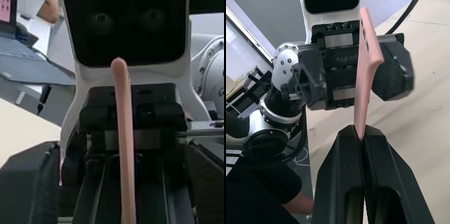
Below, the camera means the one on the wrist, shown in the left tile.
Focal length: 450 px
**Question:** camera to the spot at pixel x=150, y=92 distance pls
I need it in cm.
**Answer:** 17.2 cm.

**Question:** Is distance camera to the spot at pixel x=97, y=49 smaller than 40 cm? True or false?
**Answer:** True.

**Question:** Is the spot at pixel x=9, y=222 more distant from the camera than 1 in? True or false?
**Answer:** True.

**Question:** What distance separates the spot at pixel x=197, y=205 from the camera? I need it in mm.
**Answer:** 93 mm.

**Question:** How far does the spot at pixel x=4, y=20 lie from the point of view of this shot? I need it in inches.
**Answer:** 43.9 in.

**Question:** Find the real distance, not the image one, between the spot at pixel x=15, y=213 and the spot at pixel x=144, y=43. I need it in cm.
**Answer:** 10.6 cm.

